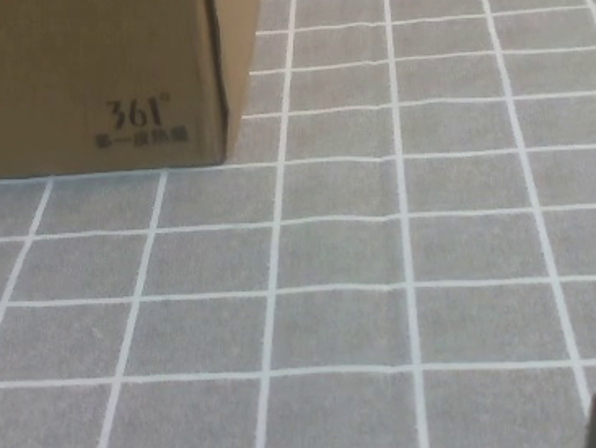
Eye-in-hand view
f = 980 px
Pick the farther one: the spot at pixel (189, 367) or the spot at pixel (192, 232). Tell me briefly.
It's the spot at pixel (192, 232).

Checking: how far is the spot at pixel (396, 298) from my camera right now? Roughly is fine. Tell me briefly.
Approximately 13 inches.

How far back from the lens is the spot at pixel (122, 271)? Roughly is fine. Tell me briefly.
Depth: 14 inches.

Roughly how far is the spot at pixel (168, 238) from the spot at pixel (396, 298) in the actual scene? Roughly is fine. Tell me briefly.
My estimate is 4 inches.

From where this photo was taken, how far away is the spot at pixel (215, 243)? Roughly is fine. Tell me briefly.
15 inches.

Is the spot at pixel (241, 83) more distant from the camera than 8.8 inches? Return a boolean.
true

Camera-to-spot at pixel (168, 238) range? Roughly is fine. Tell me briefly.
Around 15 inches.

Using depth, how far is the spot at pixel (241, 83) from the spot at pixel (215, 243)? Roughly is fine. Tell me briefly.
Best guess: 4 inches.

